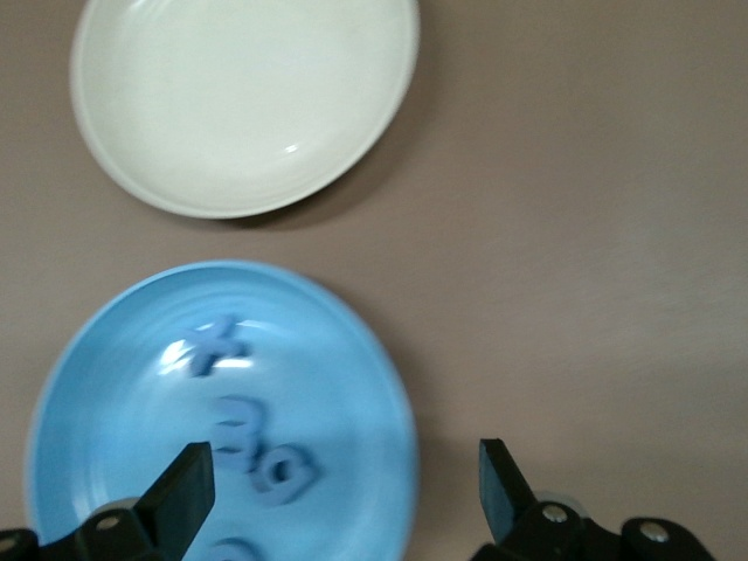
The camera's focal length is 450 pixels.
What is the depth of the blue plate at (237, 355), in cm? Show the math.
Actual size: about 18.8 cm
Opposite edges: (37, 411), (409, 411)
Size in pixels = 409 - 37 = 372 px
Depth = focal length * actual size / size in pixels = 450 * 18.8 / 372 = 22.7 cm
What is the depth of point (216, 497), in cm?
23.1
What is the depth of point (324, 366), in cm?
22.9
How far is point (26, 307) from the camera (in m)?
0.27
